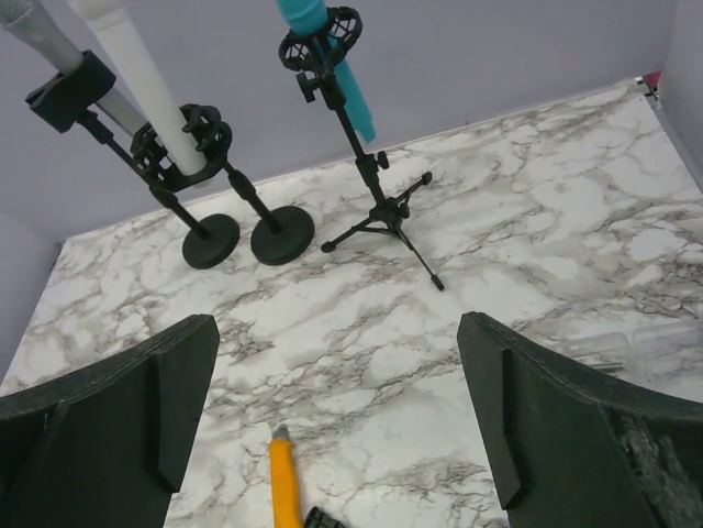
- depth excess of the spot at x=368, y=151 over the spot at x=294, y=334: 153 mm
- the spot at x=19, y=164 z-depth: 770 mm
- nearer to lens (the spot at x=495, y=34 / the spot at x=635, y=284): The spot at x=635, y=284
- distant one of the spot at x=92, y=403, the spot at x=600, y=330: The spot at x=600, y=330
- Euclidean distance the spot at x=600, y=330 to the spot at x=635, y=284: 69 mm
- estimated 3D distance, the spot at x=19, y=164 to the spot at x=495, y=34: 832 mm
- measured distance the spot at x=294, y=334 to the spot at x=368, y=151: 348 mm
